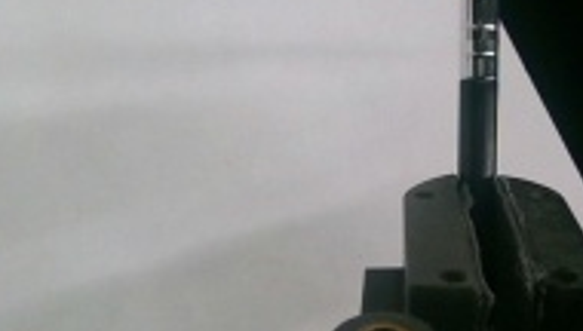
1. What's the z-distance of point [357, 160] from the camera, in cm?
26.7 cm.
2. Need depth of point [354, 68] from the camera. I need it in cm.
29.7 cm.
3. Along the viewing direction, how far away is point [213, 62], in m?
0.234 m.
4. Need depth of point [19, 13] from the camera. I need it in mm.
190 mm.
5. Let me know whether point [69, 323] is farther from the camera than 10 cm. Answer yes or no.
Yes.
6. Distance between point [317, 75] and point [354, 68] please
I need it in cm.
2.9 cm.
